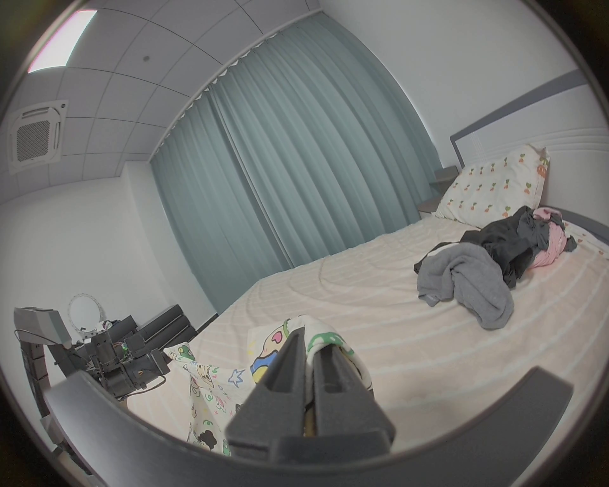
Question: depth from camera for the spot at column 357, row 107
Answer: The spot at column 357, row 107 sits about 114.3 cm away.

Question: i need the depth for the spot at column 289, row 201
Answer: The camera is 153.2 cm from the spot at column 289, row 201.

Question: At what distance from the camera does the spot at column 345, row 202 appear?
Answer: Around 139.7 cm.

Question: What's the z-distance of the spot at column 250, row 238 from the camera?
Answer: It's about 174.7 cm away.

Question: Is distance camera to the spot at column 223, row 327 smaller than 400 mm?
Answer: Nope.

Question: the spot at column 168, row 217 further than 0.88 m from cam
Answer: Yep.

